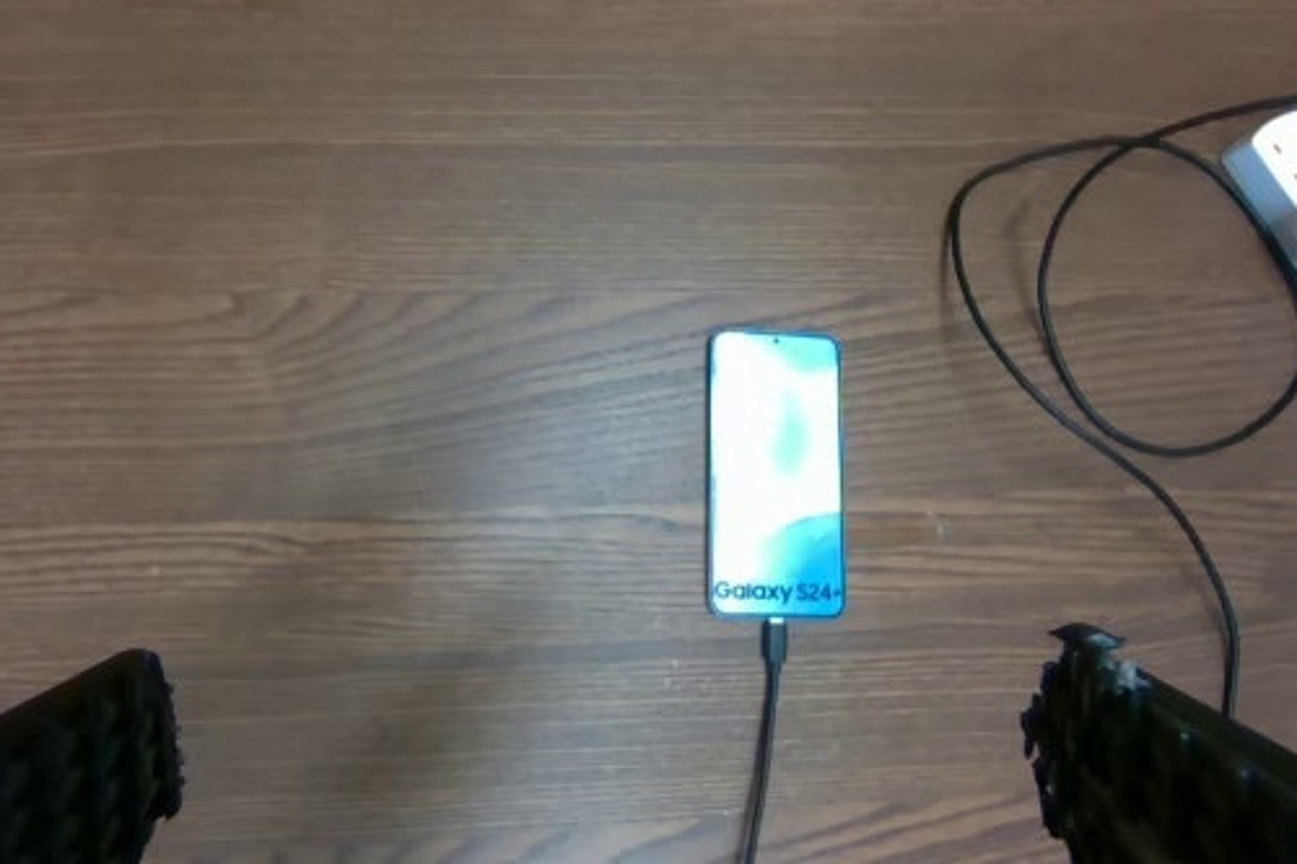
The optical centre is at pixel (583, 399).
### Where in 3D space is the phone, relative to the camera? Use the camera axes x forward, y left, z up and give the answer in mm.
(467, -108, -18)

